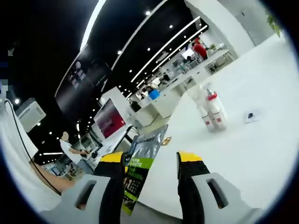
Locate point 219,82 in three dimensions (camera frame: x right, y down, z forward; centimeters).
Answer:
(54.1, -21.6, 62.3)

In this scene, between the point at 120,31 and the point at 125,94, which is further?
the point at 125,94

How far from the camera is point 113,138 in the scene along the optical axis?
0.620m

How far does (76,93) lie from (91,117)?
4.765 m

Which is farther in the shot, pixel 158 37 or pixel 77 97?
pixel 158 37

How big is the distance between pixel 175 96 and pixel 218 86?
231.2cm

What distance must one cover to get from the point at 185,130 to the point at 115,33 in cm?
268.9

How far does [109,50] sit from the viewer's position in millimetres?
2323

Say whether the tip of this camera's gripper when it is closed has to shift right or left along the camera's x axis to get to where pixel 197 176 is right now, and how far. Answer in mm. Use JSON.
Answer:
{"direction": "right", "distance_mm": 24}

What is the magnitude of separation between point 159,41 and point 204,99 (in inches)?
175.57

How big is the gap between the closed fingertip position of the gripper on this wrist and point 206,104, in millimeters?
271

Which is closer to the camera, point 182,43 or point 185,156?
point 185,156

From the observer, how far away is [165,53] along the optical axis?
4770 mm

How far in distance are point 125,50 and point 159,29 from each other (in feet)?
5.006

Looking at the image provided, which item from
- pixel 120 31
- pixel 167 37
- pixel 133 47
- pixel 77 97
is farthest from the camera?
pixel 167 37

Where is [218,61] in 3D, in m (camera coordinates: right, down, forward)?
(2.755, -1.990, 2.964)

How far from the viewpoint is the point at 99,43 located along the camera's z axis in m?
1.791

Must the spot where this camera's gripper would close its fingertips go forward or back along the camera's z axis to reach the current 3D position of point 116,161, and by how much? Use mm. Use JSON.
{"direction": "back", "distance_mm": 47}

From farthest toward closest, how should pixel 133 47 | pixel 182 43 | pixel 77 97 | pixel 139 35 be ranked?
pixel 182 43, pixel 133 47, pixel 139 35, pixel 77 97

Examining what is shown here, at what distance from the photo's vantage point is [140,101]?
378.4 cm

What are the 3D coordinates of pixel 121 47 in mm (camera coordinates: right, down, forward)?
(-914, -1960, 2562)

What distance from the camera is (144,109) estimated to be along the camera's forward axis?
13.098 ft

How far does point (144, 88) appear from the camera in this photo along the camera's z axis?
4.932 meters

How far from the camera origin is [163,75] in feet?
16.426

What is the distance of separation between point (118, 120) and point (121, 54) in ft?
10.404

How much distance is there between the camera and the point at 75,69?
0.545 metres

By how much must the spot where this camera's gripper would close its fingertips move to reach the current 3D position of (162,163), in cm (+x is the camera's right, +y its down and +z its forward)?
(4.2, 17.4, 24.9)
